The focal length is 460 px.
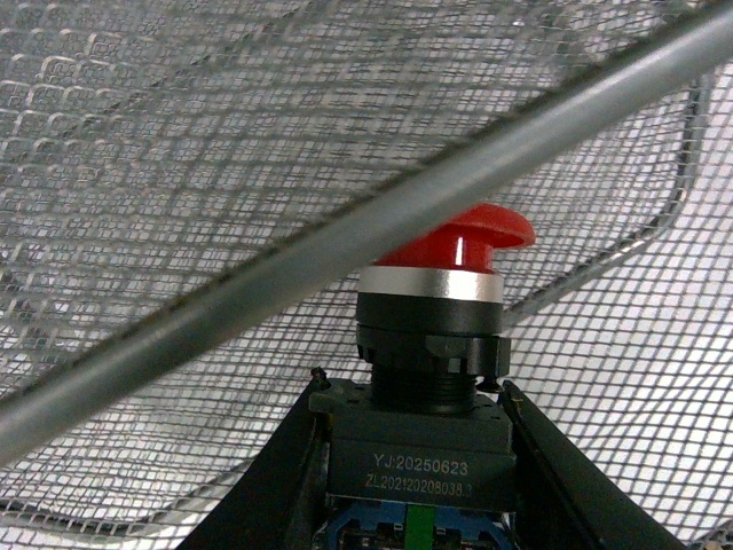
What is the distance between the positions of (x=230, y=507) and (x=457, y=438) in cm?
3.6

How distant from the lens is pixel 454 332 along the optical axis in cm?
7.9

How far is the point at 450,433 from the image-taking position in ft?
0.243

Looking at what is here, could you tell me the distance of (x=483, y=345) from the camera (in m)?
0.080

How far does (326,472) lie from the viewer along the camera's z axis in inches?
3.24

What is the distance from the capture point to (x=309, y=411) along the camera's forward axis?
8.3 centimetres

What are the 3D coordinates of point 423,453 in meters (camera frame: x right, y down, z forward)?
(0.009, 0.028, 0.074)

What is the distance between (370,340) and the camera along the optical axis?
83mm

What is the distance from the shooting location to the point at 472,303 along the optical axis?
0.261 feet

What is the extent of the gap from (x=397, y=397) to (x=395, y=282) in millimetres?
20

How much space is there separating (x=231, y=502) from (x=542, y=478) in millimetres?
50

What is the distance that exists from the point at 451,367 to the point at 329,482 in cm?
2.8

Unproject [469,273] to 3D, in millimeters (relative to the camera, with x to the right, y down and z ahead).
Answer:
(18, -1, 80)

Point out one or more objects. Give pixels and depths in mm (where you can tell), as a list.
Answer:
- button (457, 246): 81 mm
- silver frame tube (344, 253)

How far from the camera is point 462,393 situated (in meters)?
0.080
